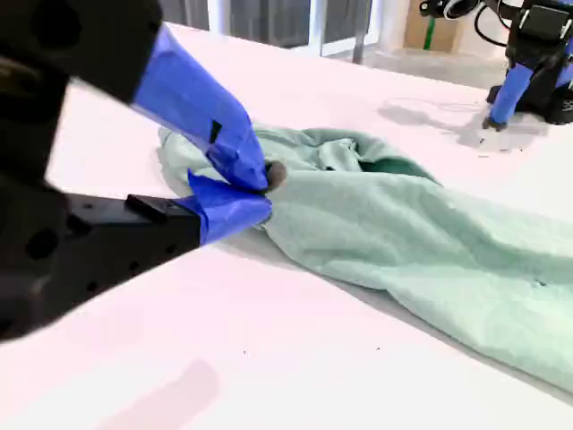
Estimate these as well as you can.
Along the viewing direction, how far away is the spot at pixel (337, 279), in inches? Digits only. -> 8.1
